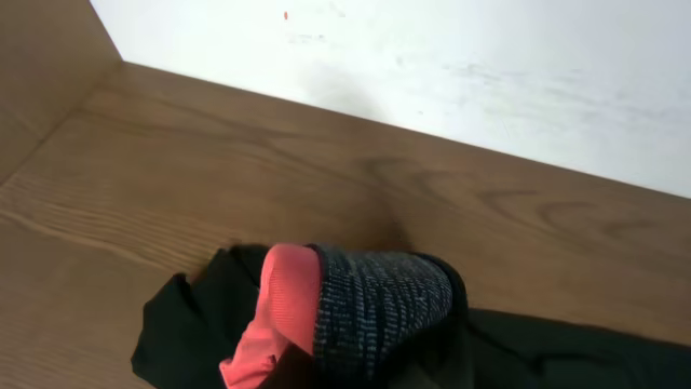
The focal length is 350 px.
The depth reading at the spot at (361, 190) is 0.558 meters.
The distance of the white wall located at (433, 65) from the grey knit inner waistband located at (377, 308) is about 0.509 meters.
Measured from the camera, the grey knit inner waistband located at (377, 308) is 0.078 meters away.
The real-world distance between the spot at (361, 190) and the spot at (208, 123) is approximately 0.293 meters.
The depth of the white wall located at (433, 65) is 0.521 meters.
